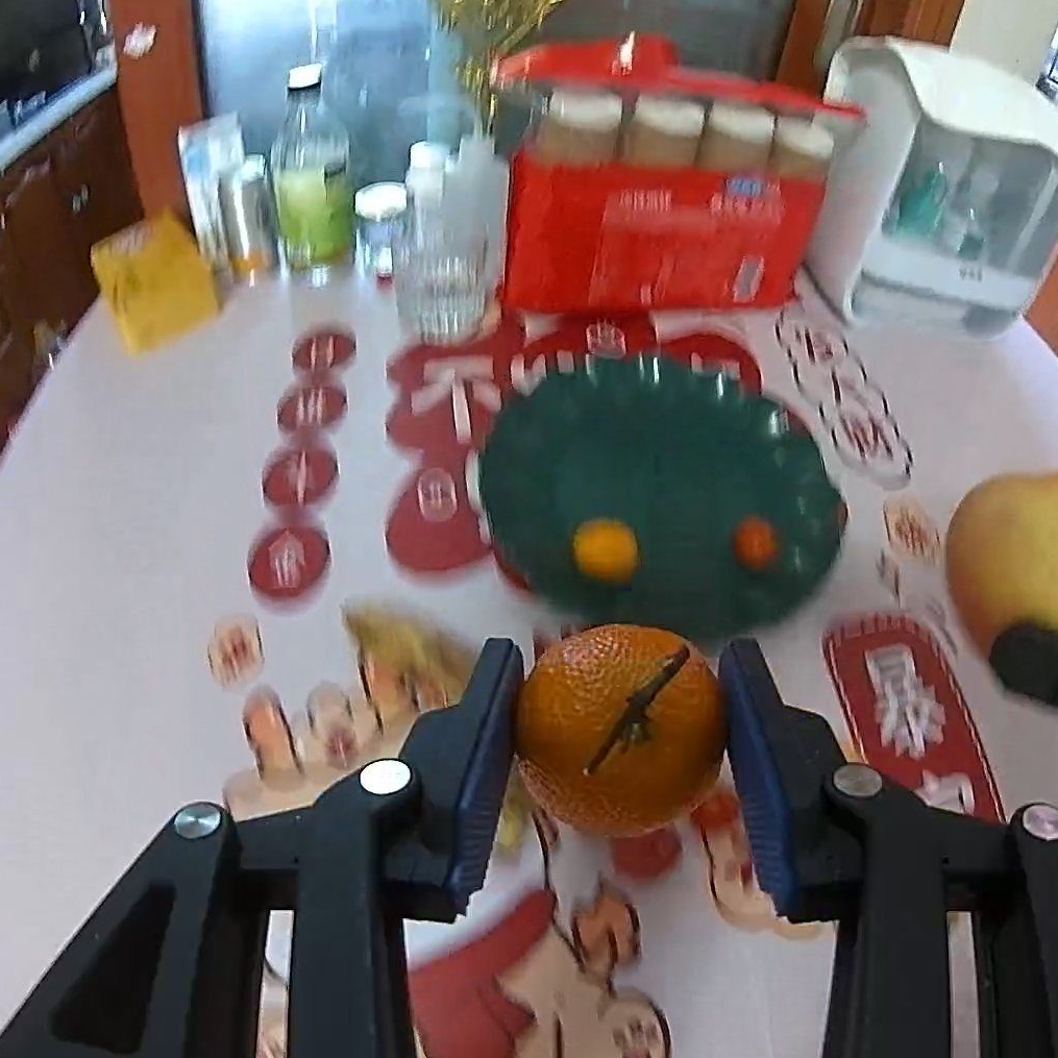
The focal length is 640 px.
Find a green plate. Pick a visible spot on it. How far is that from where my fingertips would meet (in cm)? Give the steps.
Where the fingertips would meet: at (610, 663), depth ≈ 13.1 cm
Green plate: at (646, 442), depth ≈ 45.7 cm
Ahead = object depth − fingertip depth = 45.7 − 13.1 = 32.6 cm
Right of the fingertips ≈ 2.6 cm
Down from the fingertips ≈ -7.4 cm
Distance = √(ahead² + right² + down²) = √(32.6² + 2.6² + (-7.4)²) = 33.5 cm
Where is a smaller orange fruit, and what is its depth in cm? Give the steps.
Position in the image: (606, 545)
Edges: (572, 552), (638, 552)
Span in the image = 638 − 572 = 66 px
Actual span ≈ 3.8 cm
Depth = focal length × actual span / span in the image = 640 × 3.8 / 66 = 36.8 cm
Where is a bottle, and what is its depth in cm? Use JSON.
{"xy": [311, 150], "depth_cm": 46.0}
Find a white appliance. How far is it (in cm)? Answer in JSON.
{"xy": [954, 197], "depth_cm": 50.7}
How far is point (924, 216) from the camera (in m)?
0.519
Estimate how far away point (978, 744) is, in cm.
34.9
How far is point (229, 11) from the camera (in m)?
0.403
